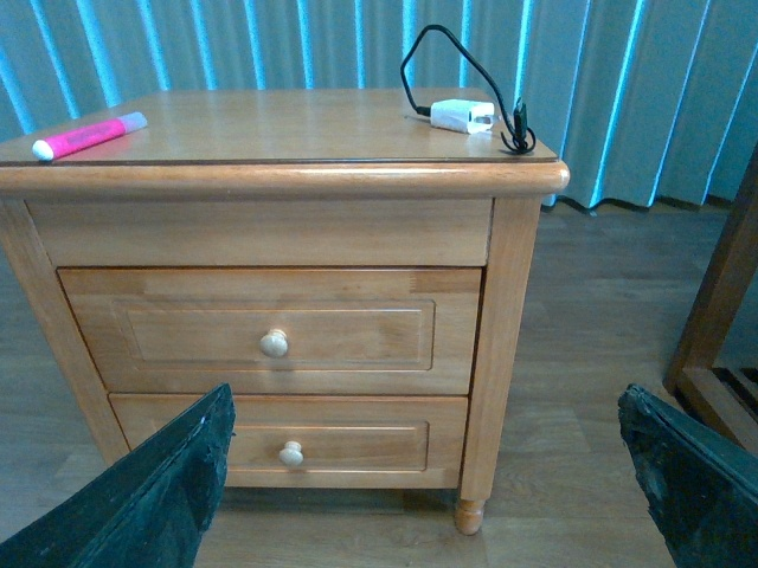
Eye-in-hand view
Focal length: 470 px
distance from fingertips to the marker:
415 mm
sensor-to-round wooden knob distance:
423 mm
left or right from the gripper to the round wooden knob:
Left
